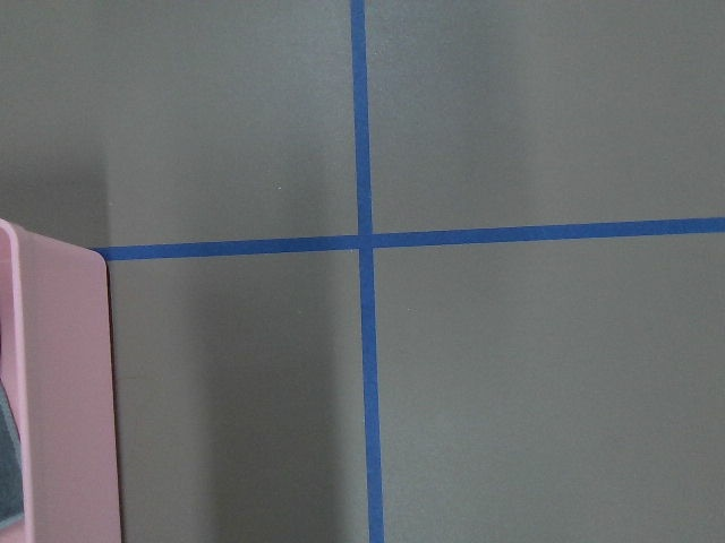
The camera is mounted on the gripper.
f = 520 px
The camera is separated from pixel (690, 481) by 35 cm.
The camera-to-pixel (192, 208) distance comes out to 38 cm.
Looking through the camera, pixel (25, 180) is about 39 cm away.
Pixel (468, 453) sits 36 cm from the camera.
